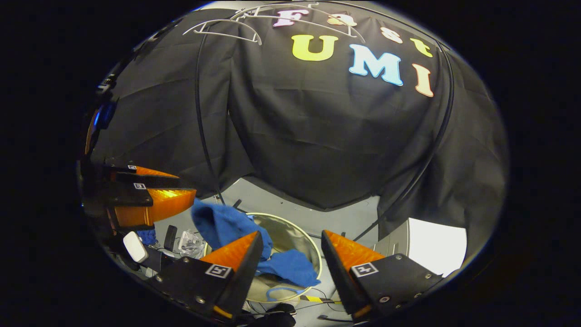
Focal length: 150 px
Is the point at [334, 128] more remote from the camera than the grey floor located at [290, 209]? (Y/N)
=> N
Estimate the true distance between the point at [246, 186] and the grey floor located at [290, 209].
=> 15.5 inches
Depth of the point at [372, 254] from the viewer?
=> 3.3 inches
Please determine whether the point at [328, 113] is closer to the camera than the point at [233, 265]. (Y/N)
=> N
What's the distance between the point at [334, 128] and the point at [361, 240]?
=> 37.8 inches
Between the point at [372, 254] and the point at [233, 265], what's the distance?
=> 4.2 inches
From this vantage point, how far off is the point at [246, 186]?
=> 43.3 inches
Range to the point at [361, 240]?
=> 36.0 inches
